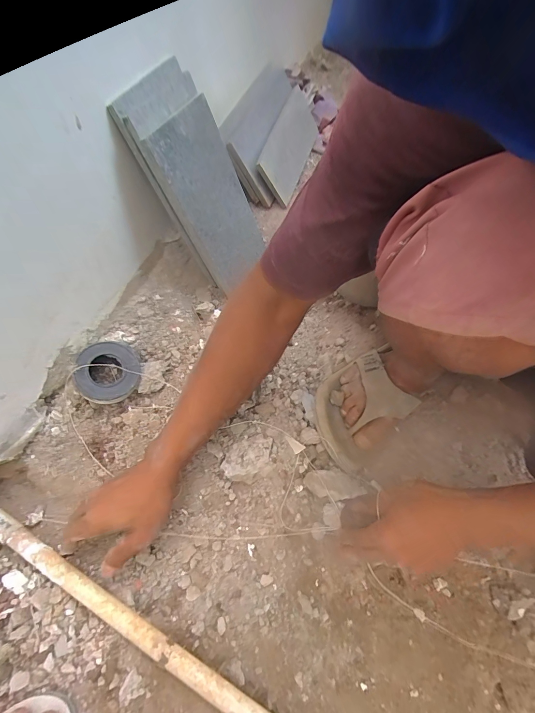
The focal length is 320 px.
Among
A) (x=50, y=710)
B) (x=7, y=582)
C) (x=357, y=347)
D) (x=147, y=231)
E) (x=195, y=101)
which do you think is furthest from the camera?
(x=357, y=347)

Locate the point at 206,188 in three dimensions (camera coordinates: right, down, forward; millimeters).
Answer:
(-94, -257, 494)

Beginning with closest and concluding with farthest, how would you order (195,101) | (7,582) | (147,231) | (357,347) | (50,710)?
(50,710) < (7,582) < (195,101) < (147,231) < (357,347)

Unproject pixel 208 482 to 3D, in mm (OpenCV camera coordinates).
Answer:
(-82, 177, 453)

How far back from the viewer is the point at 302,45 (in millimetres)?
894

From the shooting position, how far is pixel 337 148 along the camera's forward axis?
0.232 m

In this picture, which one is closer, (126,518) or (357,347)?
(126,518)

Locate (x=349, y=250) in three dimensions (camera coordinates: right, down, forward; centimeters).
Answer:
(6.8, -8.8, 26.9)

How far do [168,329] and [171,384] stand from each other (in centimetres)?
10.2

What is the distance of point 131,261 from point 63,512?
0.396 meters

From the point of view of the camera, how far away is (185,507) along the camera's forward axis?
45.1 centimetres

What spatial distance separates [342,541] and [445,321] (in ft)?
1.093

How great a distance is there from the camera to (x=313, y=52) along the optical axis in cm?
100.4

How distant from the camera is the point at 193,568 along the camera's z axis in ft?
1.409

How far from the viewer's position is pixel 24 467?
465 millimetres

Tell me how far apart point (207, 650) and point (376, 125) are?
0.565 metres

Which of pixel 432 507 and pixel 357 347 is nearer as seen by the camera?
pixel 432 507

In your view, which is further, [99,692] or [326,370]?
[326,370]

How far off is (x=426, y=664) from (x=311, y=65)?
139.3cm

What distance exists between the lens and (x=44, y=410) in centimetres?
45.2

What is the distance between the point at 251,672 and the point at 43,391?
444 mm

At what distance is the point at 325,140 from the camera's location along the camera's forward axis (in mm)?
873

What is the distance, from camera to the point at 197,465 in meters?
0.448
